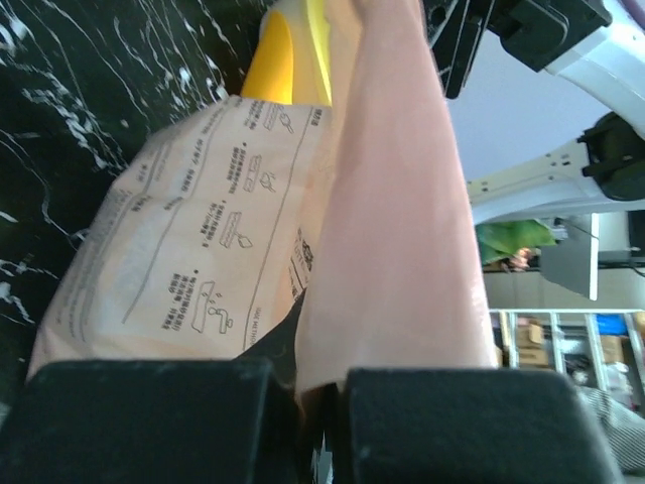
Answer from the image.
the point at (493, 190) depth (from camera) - 54.9 centimetres
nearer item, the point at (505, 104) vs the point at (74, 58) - the point at (74, 58)
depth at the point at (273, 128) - 21.1 centimetres
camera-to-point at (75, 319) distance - 18.1 centimetres
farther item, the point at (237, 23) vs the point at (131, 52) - the point at (237, 23)
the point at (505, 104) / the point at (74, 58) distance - 75.5 centimetres
